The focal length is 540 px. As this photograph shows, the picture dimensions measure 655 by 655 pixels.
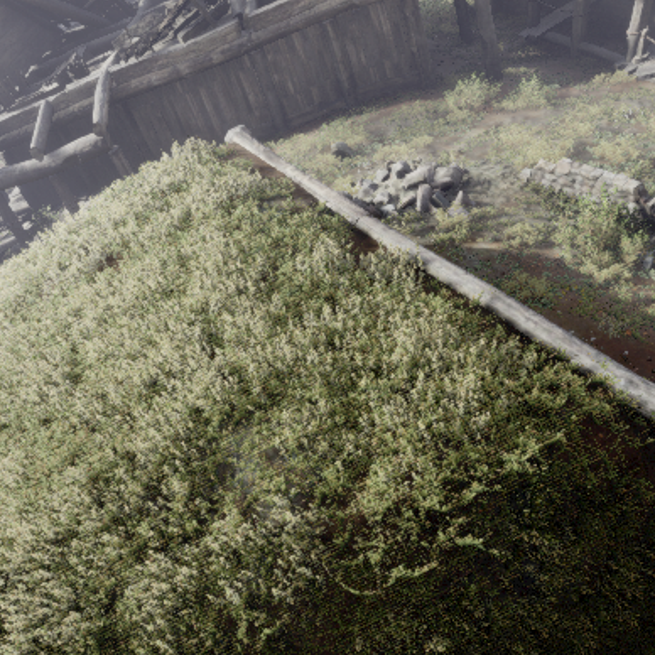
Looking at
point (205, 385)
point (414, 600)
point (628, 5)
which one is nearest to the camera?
point (414, 600)

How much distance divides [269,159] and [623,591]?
23.2 feet

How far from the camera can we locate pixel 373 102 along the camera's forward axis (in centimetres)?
1838

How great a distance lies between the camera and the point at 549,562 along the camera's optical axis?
3378mm

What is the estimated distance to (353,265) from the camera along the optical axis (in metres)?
5.42

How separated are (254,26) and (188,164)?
38.5 ft

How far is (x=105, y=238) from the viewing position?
6.98m

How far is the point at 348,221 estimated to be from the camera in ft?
21.6

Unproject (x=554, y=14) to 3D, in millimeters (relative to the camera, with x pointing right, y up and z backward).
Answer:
(7825, 10630, -20451)

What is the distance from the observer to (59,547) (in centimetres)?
400

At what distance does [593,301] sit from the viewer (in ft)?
30.1

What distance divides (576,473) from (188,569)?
2.68 meters

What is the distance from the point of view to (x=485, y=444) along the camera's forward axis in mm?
3620

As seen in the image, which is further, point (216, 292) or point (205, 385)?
point (216, 292)

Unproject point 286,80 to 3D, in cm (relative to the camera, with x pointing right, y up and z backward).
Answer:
(-134, 770, -1835)

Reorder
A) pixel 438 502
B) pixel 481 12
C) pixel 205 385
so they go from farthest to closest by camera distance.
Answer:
pixel 481 12
pixel 205 385
pixel 438 502

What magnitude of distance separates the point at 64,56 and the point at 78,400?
2214cm

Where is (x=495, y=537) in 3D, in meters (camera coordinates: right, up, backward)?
(1.10, -1.39, -3.42)

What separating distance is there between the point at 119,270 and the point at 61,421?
6.83 ft

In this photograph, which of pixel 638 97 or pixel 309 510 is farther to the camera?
pixel 638 97

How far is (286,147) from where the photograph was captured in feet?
57.6

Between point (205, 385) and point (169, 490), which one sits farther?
point (205, 385)

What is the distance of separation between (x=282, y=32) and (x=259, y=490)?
16944mm
